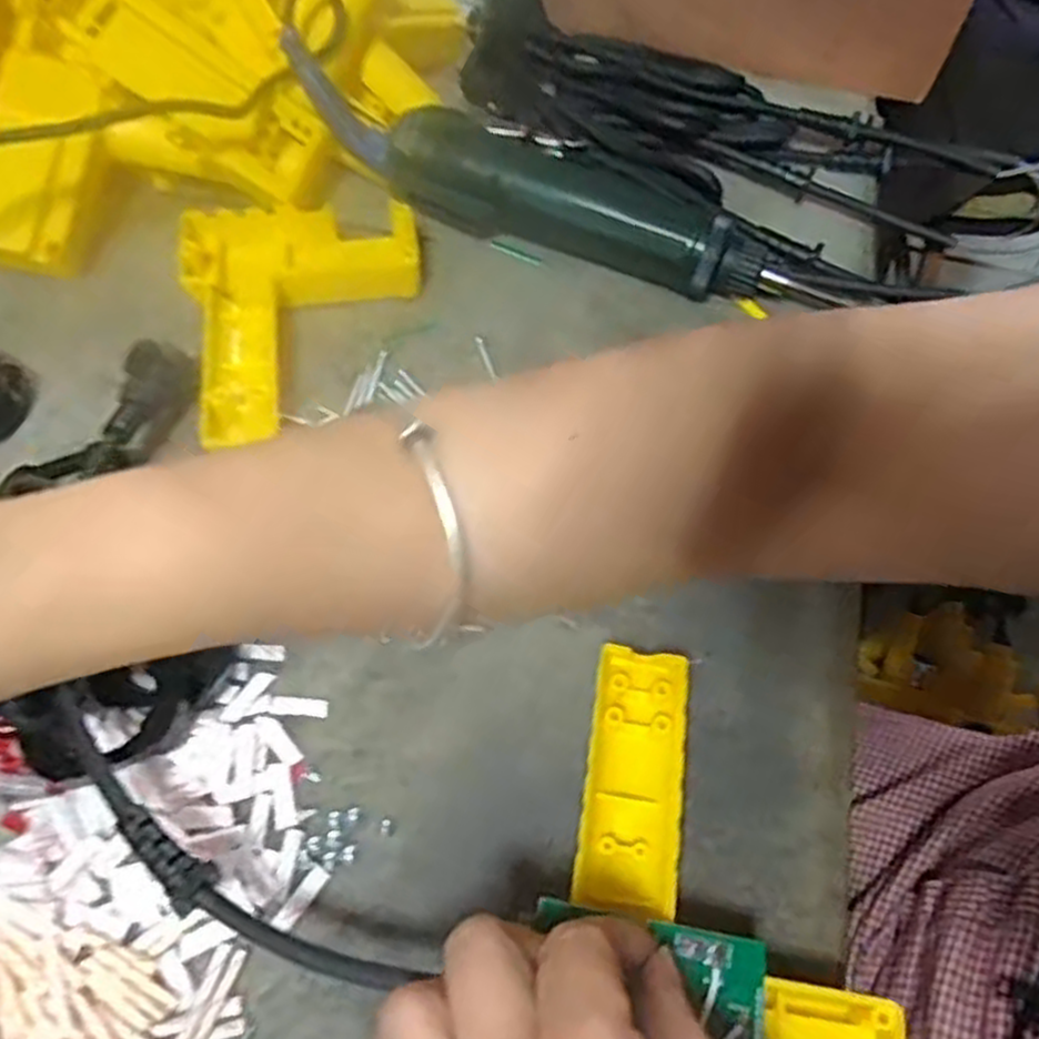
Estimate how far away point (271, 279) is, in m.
0.40
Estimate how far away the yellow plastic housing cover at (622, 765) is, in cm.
29.3
